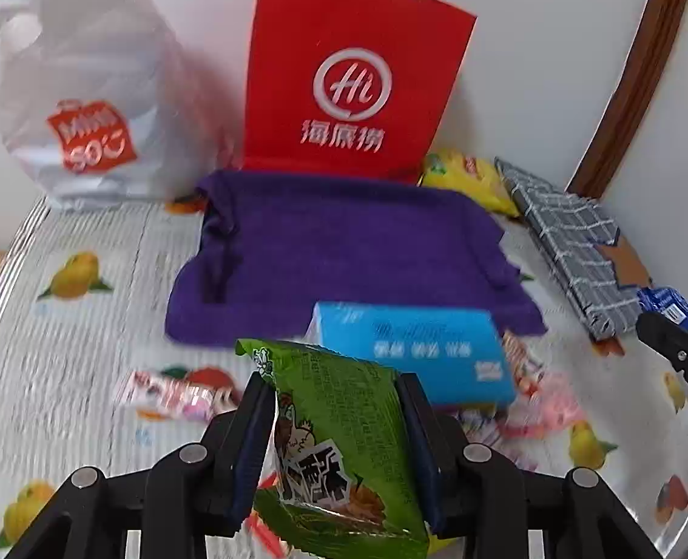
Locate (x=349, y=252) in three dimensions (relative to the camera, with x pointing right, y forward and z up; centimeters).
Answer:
(0.6, 40.4, 2.9)

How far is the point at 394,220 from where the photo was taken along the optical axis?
460mm

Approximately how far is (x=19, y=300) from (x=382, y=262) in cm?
39.2

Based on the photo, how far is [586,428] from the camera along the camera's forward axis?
12.18 inches

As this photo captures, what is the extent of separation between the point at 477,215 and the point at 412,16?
266 millimetres

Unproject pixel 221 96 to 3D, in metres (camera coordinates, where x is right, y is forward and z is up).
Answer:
(-0.165, 0.448, 0.251)

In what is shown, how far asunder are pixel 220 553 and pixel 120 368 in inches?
6.53

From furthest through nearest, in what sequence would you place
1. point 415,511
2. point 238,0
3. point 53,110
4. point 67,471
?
point 238,0 → point 53,110 → point 67,471 → point 415,511

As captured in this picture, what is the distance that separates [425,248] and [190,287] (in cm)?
27.0

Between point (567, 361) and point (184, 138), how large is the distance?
492mm

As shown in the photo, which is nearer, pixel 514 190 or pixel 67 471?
pixel 67 471

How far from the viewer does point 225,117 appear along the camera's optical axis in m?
0.47

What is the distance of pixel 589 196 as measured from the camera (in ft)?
2.20

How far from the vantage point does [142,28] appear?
24.5cm

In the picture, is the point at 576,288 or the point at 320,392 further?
the point at 576,288

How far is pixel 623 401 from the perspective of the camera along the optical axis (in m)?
0.34

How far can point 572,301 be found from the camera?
0.43 m

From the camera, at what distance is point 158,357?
27.6 cm

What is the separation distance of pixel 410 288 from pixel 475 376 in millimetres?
143

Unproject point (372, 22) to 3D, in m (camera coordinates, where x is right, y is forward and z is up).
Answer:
(0.031, 0.312, 0.260)

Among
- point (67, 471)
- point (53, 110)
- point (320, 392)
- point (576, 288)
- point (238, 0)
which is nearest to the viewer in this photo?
point (320, 392)

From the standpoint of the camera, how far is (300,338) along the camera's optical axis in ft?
1.02
